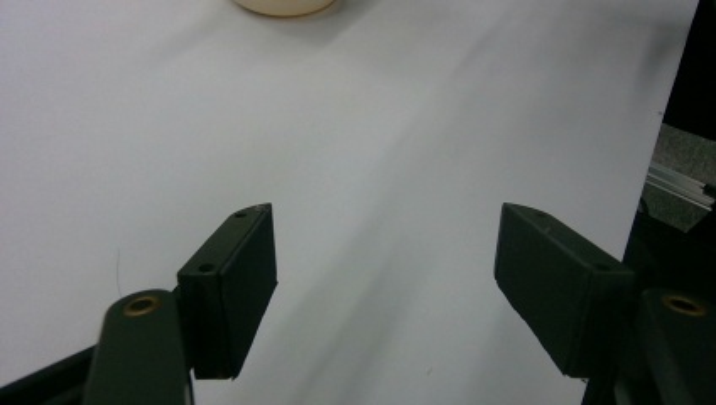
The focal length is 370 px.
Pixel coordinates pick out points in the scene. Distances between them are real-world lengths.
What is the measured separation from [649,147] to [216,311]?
28.2 cm

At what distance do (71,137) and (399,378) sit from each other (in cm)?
21.7

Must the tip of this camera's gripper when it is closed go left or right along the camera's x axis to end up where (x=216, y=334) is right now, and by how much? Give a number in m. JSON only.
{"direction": "left", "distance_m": 0.037}

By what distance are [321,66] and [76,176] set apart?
0.16 metres

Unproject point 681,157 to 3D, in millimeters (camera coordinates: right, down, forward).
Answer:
(911, -127, 1025)

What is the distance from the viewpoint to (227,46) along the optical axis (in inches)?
10.25

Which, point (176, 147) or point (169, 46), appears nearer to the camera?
point (176, 147)

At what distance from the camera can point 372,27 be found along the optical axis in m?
0.28

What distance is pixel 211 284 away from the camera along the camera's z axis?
0.224ft

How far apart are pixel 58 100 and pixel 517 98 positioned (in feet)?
0.97

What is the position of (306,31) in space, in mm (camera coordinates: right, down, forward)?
(-39, -130, 277)

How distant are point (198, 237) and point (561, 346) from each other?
15.9cm

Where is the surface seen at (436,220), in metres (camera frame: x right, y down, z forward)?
(0.042, 0.009, 0.195)

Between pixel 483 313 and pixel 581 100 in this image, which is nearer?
pixel 483 313

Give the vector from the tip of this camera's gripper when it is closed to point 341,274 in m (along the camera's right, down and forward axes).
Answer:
(-0.017, 0.026, 0.061)

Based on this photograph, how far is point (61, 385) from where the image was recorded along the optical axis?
0.06 meters

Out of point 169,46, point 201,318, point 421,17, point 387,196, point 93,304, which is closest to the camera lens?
point 201,318

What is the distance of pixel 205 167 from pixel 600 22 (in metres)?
0.34

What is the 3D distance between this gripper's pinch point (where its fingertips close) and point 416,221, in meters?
0.08

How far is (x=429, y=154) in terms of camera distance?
0.721 feet

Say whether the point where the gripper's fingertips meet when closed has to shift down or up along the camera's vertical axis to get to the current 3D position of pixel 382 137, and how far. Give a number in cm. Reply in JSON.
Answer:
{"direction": "up", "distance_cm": 4.7}

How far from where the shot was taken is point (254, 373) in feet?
0.49

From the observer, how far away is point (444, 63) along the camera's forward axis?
0.27 meters

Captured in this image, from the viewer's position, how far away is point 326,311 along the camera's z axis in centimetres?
16.4

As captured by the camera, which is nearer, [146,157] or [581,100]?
[146,157]

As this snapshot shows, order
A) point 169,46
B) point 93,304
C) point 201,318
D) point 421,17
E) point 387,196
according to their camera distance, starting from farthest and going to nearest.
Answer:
point 421,17 > point 169,46 > point 387,196 > point 93,304 > point 201,318

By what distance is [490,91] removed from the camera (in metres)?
0.26
